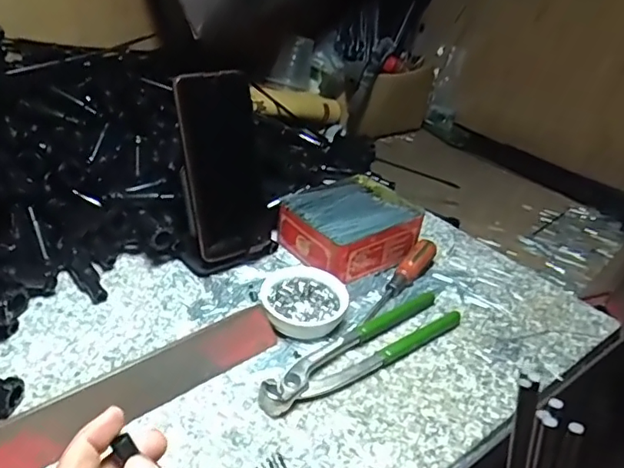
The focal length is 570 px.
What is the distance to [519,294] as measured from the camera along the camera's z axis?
1.870 ft

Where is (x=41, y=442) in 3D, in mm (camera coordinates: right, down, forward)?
(-175, 135, 361)

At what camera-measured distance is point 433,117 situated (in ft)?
3.196

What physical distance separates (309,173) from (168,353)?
1.071 feet

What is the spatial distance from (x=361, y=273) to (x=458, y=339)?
0.361 feet

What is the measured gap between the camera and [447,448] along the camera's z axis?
0.408 metres

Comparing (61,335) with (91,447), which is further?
(61,335)

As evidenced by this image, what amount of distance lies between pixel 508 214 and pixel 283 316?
0.401 metres

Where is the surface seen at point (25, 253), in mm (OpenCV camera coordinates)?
(-253, 17, 491)

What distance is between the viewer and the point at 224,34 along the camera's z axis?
0.712m

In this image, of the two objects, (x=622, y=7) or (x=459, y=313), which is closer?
(x=459, y=313)

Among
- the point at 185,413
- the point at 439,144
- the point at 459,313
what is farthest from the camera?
the point at 439,144

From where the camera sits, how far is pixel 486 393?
0.456 m

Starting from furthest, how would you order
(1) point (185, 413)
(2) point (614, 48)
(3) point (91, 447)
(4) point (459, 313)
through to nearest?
(2) point (614, 48) > (4) point (459, 313) > (1) point (185, 413) > (3) point (91, 447)

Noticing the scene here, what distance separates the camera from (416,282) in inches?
21.95

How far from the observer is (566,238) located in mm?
722

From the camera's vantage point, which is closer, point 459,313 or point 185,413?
point 185,413

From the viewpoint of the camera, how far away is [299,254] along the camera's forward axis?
0.574 metres

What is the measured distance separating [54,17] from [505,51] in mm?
612

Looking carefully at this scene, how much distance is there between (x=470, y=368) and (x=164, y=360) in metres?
0.246

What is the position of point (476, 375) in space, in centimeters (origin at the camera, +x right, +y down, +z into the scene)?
(13.1, 11.4, 47.1)

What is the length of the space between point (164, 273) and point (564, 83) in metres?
0.645

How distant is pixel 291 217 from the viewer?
1.852 feet
